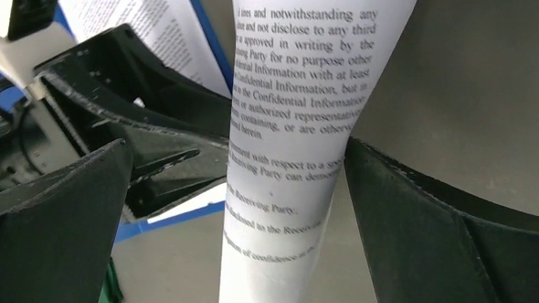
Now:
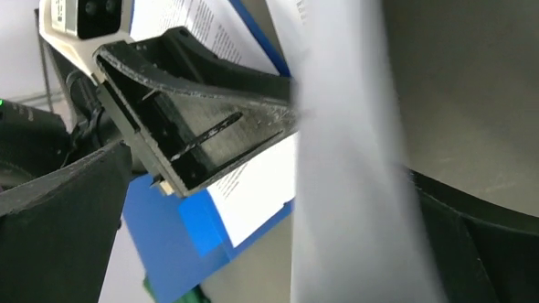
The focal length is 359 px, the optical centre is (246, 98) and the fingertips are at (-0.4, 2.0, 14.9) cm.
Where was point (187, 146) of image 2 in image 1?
[140, 177]
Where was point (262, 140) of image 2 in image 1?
[217, 176]
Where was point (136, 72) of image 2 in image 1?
[89, 101]
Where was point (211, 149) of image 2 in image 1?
[162, 178]
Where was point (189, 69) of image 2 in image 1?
[138, 81]
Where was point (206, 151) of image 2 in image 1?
[157, 180]
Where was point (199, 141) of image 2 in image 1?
[153, 173]
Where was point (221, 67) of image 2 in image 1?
[172, 81]
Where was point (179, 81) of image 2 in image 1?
[136, 111]
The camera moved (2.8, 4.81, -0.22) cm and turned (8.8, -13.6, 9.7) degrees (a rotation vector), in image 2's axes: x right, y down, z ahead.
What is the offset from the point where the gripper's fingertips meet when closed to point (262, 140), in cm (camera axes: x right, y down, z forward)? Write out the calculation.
Match in image 1: (217, 176)
Lens distortion: small
Without the rotation = (217, 176) rotated by (-8.8, 13.6, -9.7) degrees = (323, 234)
Shift in y = 234 - 140 = 94 px
Pixels from centre = 234 - 98 = 136 px
Depth = (focal length × move down - pixels from centre × move ahead) / shift = (359 × 4.81 - 136 × (-0.22)) / 94 = (1726.79 - (-29.92)) / 94 = 1756.71 / 94 = 18.7 cm
Right of the camera = (x - centre x) × depth / focal length = (262 - 246) × 18.7 / 359 = 0.8 cm
Down from the camera = (y - centre y) × depth / focal length = (140 - 98) × 18.7 / 359 = 2.2 cm
From the fingertips = (right, down, depth) - fingertips = (0.8, 2.2, 18.7) - (-0.4, 2.0, 14.9) = (1.2, 0.2, 3.8) cm
Would closing now pinch that exact spot? no
